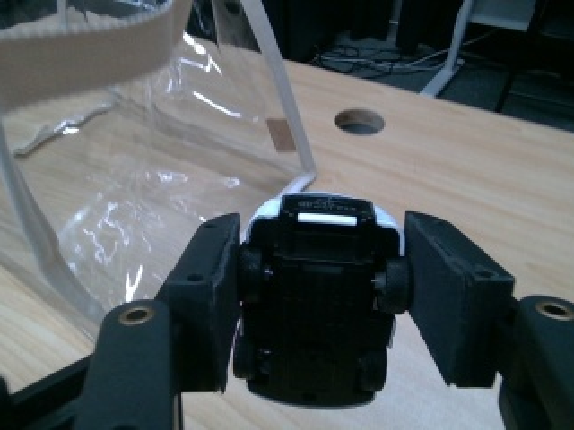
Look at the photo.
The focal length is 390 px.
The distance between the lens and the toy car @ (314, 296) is 9.4 centimetres.
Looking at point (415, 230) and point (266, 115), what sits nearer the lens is point (415, 230).
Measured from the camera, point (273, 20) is 154.5 centimetres away.
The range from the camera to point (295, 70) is 45.9 centimetres.
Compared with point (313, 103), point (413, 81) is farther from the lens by 129.3 centimetres.
